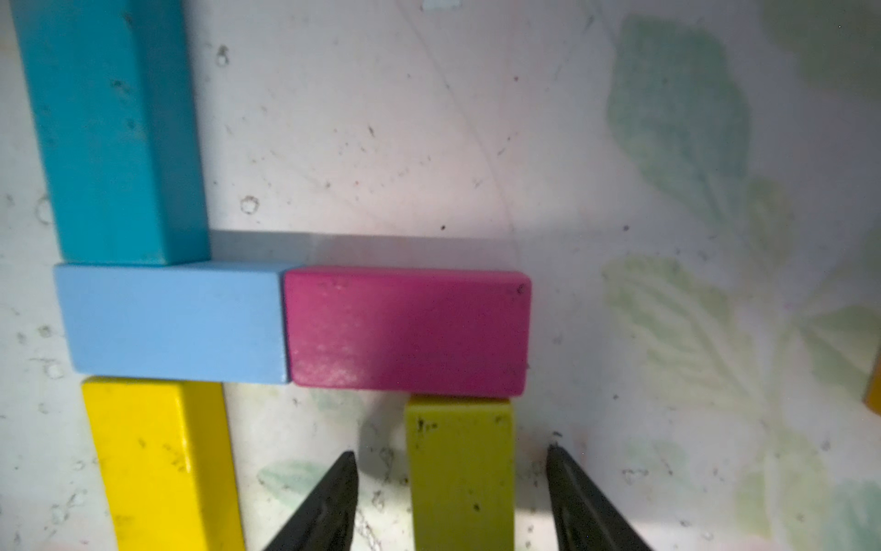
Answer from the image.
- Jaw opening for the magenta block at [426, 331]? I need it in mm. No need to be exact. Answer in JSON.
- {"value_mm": 29}
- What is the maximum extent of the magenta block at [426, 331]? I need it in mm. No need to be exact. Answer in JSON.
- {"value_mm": 59}
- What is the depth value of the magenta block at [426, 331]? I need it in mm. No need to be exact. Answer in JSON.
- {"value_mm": 75}
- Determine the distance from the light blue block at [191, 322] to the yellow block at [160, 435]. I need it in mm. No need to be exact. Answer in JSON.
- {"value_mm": 34}
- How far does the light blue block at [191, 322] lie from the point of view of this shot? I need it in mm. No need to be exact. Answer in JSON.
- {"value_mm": 77}
